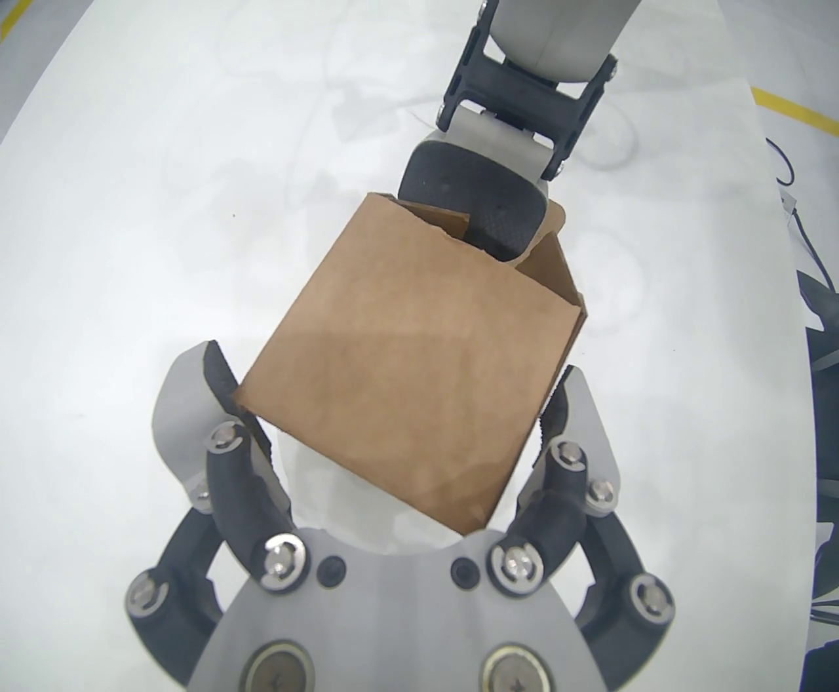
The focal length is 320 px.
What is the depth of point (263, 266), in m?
0.180
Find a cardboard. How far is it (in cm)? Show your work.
Position in the image: (415, 361)
Edge pixels: (322, 262), (549, 392)
Size in the image = √((549 − 322)² + (392 − 262)²) = 262 px
True size ≈ 8.2 cm
Distance = focal length × true size ÷ size in the image = 320 × 8.2 ÷ 262 = 10.0 cm
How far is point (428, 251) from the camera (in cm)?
10.1
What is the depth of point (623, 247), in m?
0.202
